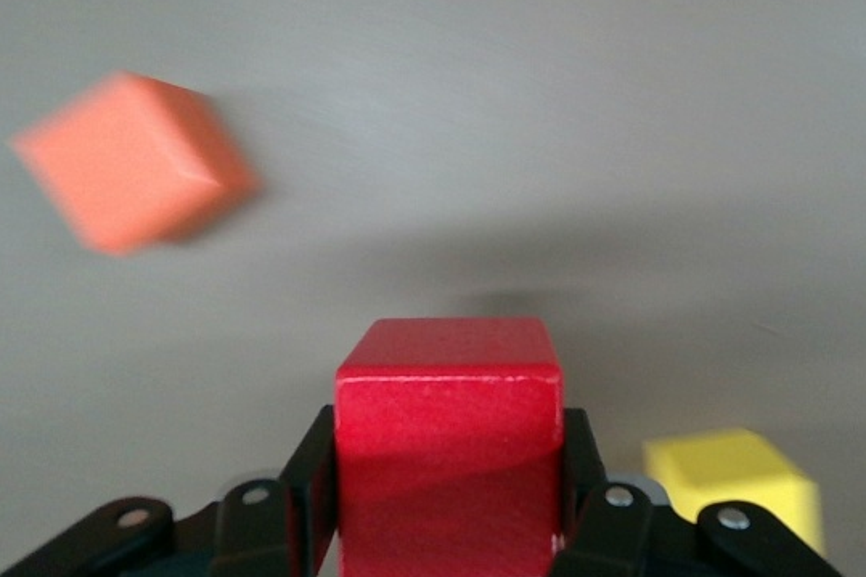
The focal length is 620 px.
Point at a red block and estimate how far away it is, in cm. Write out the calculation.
Pixel: (449, 402)
Edges: (336, 450), (559, 450)
Span in pixels = 559 - 336 = 223 px
Real span ≈ 4.8 cm
Depth = focal length × real span / span in pixels = 620 × 4.8 / 223 = 13.3 cm
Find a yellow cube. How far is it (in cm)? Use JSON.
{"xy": [714, 466], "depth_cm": 27.2}
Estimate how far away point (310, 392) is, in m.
0.283
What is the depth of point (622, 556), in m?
0.092
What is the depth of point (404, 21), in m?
0.276
